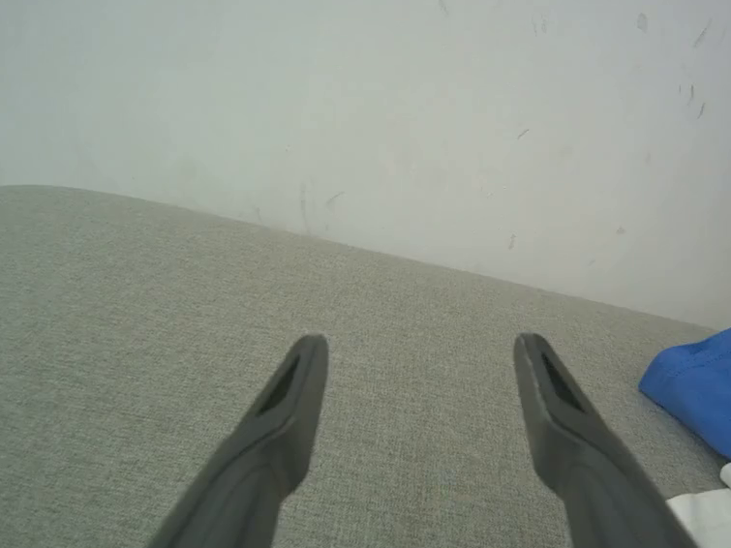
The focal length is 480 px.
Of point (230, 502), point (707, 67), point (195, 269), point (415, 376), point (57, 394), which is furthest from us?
point (707, 67)

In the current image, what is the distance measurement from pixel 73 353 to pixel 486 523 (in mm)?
227

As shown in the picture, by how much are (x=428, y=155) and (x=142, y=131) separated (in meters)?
0.334

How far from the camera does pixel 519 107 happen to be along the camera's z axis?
0.507 metres

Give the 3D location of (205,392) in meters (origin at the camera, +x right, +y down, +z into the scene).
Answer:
(-0.080, 0.061, 0.257)

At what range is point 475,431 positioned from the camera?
0.255m

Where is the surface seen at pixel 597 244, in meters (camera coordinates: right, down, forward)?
(0.286, -0.036, 0.562)

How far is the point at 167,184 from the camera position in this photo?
0.626 metres

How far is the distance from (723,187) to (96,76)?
2.379ft

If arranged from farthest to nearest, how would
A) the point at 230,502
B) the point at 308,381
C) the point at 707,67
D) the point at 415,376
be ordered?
1. the point at 707,67
2. the point at 415,376
3. the point at 308,381
4. the point at 230,502

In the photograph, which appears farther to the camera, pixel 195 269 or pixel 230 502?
pixel 195 269

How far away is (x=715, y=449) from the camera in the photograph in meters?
0.254

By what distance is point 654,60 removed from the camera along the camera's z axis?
45.8cm

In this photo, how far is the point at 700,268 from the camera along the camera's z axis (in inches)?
21.69

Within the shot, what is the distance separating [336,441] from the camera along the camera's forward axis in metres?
0.239

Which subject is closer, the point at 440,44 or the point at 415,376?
the point at 415,376

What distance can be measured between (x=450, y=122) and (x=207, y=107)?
0.900 feet

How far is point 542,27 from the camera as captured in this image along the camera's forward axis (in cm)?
46.7

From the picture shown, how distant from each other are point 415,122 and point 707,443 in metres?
0.415

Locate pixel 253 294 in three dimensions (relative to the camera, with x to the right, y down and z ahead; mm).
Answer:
(-76, 15, 345)

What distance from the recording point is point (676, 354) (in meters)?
0.289

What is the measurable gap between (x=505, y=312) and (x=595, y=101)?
27.5 centimetres

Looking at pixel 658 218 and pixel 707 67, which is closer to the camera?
pixel 707 67
